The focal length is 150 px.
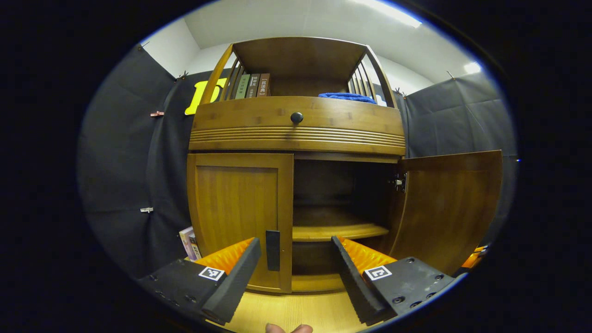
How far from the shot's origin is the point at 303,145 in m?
0.319

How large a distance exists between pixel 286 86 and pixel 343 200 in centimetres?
72.3

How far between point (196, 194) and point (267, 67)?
732 mm

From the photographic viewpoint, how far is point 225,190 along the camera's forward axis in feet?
1.054

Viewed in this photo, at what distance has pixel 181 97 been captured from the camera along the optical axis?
27.03 inches

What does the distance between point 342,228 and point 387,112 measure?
15.56 inches

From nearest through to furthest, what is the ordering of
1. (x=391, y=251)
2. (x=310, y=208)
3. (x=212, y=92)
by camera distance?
(x=391, y=251), (x=212, y=92), (x=310, y=208)

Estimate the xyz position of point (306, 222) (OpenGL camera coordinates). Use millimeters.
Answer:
(37, -198, -451)

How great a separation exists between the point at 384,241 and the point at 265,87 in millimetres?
793

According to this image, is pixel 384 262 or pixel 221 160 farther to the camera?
pixel 221 160

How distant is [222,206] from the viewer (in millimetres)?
322

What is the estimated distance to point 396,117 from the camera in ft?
1.025

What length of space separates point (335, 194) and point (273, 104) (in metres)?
0.544

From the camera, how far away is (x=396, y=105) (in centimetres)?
31.9

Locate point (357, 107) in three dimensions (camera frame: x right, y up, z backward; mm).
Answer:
(155, 172, -317)

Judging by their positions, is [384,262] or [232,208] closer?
[384,262]

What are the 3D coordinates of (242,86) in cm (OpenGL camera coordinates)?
(-24.4, 43.0, -55.1)

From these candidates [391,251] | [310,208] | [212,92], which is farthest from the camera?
[310,208]

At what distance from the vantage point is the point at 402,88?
85.1 cm

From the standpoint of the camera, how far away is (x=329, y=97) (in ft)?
1.313

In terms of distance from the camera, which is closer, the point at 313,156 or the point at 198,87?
the point at 313,156

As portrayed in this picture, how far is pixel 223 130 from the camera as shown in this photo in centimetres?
32.4

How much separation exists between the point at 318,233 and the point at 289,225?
4.03 inches
